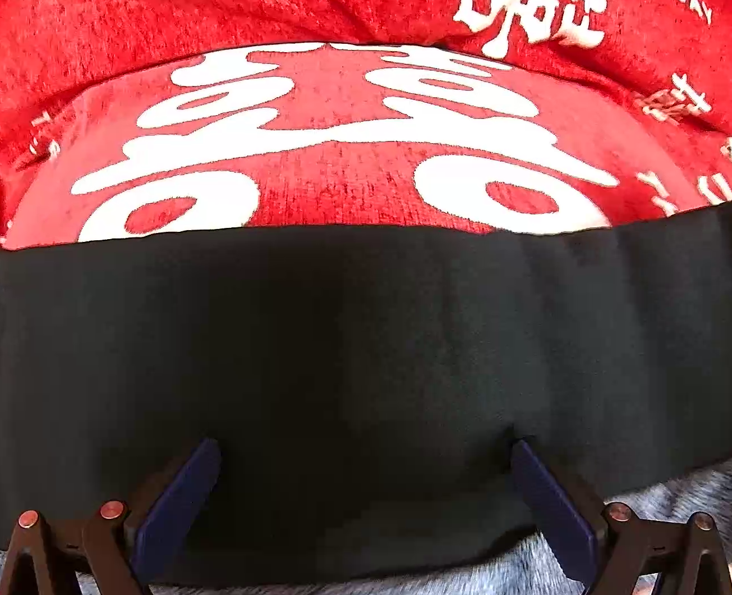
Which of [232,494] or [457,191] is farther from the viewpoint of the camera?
[457,191]

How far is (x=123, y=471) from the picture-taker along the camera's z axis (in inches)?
3.56

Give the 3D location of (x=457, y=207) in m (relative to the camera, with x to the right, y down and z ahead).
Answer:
(0.045, -0.045, 0.166)

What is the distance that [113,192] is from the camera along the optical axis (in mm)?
176

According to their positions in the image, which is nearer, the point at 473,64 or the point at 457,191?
the point at 457,191

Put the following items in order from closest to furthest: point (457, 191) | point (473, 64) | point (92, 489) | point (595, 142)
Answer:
1. point (92, 489)
2. point (457, 191)
3. point (595, 142)
4. point (473, 64)

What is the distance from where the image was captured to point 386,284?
119mm

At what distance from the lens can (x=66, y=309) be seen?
111 mm

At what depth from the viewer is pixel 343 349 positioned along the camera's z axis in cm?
11.0

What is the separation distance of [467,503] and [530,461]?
26 millimetres

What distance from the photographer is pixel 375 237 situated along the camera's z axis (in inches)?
5.02

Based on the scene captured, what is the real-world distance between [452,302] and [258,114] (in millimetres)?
193

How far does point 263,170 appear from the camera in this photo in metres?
0.178

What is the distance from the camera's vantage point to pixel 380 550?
0.087 meters

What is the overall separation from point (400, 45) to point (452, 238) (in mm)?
312

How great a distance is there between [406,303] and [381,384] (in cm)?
2.8

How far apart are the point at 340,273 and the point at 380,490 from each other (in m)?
0.073

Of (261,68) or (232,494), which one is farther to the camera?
(261,68)

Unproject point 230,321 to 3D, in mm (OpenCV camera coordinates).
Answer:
(-47, 8, 114)

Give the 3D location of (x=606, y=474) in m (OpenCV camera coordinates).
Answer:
(0.088, 0.061, 0.092)

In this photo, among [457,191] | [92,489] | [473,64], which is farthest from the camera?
[473,64]

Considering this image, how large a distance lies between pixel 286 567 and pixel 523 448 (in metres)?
0.083

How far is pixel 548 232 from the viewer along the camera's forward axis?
0.163 m
